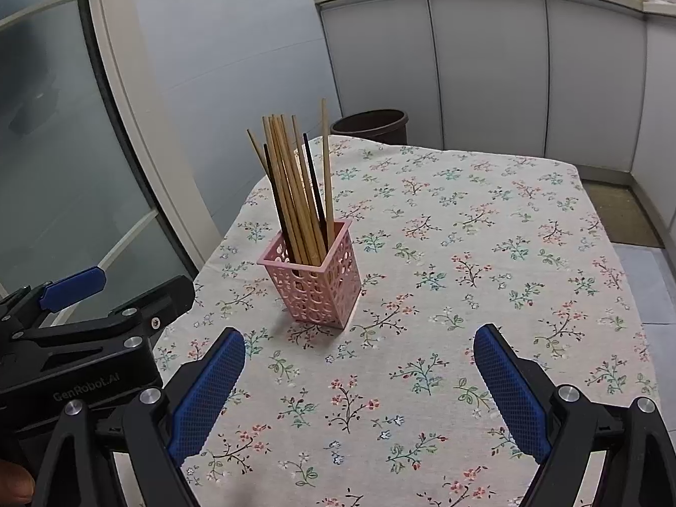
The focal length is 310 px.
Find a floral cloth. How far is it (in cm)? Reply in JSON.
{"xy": [364, 444], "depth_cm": 23.5}
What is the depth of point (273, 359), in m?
0.32
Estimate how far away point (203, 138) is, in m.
0.59
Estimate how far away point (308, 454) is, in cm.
23.2
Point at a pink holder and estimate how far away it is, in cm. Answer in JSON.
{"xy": [321, 295], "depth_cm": 30.7}
